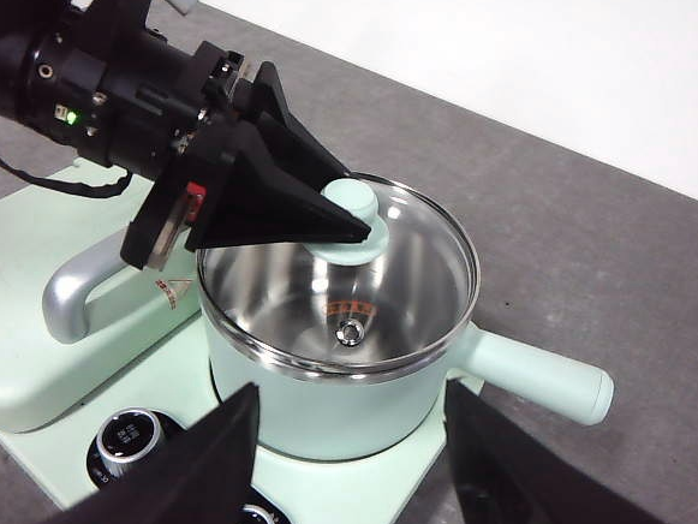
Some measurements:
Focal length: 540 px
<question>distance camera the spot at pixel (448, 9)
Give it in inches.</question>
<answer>Approx. 27.9 in.</answer>
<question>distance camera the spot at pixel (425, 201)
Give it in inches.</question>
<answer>Approx. 13.4 in.</answer>
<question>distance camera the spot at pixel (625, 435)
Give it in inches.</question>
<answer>Approx. 15.9 in.</answer>
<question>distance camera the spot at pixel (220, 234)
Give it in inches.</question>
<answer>Approx. 9.9 in.</answer>
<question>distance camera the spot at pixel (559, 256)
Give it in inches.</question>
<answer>Approx. 21.4 in.</answer>
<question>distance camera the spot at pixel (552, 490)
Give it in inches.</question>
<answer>Approx. 3.0 in.</answer>
